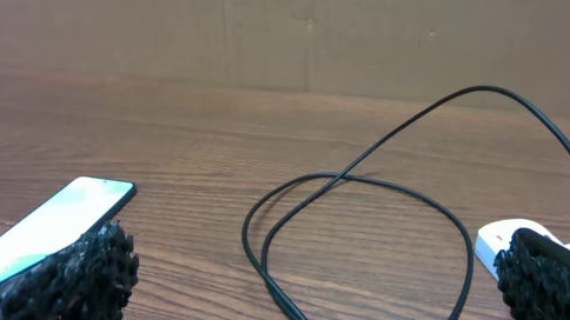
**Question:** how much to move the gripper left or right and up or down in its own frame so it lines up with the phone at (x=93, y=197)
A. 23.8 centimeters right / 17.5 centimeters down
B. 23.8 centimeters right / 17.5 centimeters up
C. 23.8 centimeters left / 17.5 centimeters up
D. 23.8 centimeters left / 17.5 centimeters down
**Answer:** D.

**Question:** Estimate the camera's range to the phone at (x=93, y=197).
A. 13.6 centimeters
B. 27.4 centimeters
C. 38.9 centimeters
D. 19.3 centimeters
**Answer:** C.

